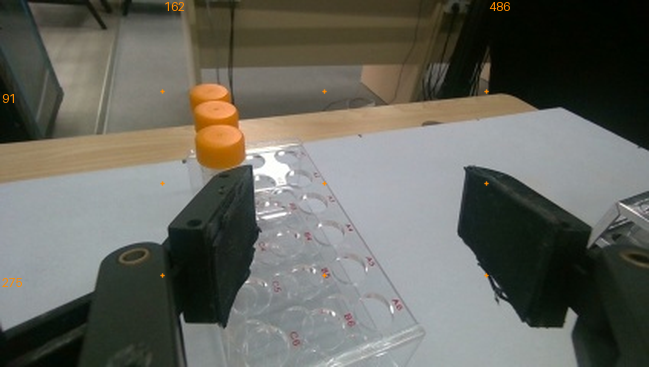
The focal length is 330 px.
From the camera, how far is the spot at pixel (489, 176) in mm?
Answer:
~93 mm
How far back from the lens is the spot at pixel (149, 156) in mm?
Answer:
~356 mm
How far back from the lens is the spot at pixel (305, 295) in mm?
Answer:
~148 mm
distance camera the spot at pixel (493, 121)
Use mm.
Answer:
~483 mm
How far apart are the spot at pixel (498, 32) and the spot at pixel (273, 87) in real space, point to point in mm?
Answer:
~1304 mm
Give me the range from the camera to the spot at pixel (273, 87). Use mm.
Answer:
~2135 mm
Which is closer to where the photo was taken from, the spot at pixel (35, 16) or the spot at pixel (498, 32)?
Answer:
the spot at pixel (498, 32)
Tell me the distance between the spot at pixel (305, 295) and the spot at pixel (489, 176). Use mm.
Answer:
~94 mm
